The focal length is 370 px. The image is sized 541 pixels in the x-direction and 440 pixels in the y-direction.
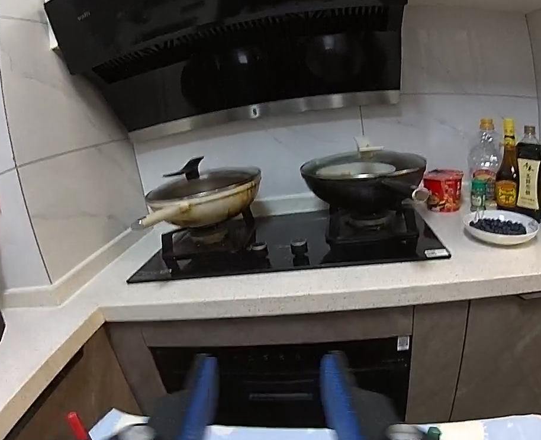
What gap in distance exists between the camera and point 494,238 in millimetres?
726

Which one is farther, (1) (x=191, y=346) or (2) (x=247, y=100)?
(2) (x=247, y=100)

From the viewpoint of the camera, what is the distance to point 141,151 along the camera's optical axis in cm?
125.1

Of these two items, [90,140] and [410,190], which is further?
[90,140]

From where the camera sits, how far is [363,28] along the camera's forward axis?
0.870 meters

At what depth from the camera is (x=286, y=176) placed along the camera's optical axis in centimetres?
120.5

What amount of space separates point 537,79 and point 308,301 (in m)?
1.113

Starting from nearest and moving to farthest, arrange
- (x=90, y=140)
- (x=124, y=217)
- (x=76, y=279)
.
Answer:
(x=76, y=279) → (x=90, y=140) → (x=124, y=217)

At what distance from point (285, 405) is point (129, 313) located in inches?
16.35

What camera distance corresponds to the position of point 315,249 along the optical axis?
86.0 cm

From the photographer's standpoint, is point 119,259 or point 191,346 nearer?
point 191,346

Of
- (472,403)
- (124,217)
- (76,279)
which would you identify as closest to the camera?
(472,403)

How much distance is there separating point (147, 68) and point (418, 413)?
1.185 m

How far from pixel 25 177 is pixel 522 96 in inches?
58.79

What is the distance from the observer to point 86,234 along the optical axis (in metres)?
0.939

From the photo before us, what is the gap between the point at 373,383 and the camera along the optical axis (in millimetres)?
727

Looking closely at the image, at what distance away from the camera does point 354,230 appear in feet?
2.974

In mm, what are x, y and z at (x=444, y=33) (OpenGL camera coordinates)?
(559, 632, -995)

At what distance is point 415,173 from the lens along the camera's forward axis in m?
0.796

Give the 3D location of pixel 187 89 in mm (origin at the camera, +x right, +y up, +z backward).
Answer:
(-248, 402, -1050)

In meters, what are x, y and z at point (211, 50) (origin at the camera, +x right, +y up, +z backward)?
(-0.162, 0.483, -0.952)

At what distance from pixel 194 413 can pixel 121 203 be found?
1156 mm

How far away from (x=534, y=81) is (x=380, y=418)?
137.4cm
